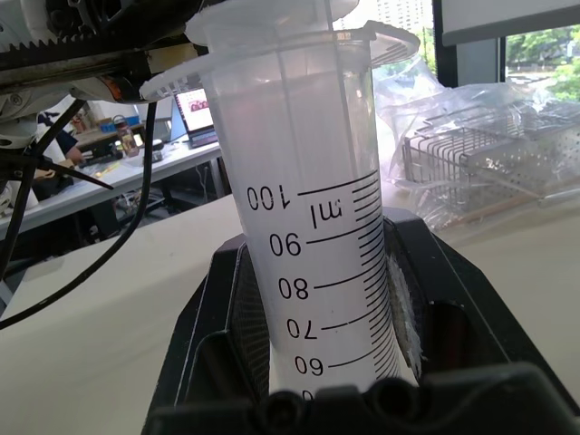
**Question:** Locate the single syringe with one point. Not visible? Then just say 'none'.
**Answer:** 314,245

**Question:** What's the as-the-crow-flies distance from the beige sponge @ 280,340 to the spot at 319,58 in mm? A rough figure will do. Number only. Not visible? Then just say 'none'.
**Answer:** none

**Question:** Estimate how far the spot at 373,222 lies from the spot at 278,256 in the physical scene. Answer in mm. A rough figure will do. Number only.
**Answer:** 22

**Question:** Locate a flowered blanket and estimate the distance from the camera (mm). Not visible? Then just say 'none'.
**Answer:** none

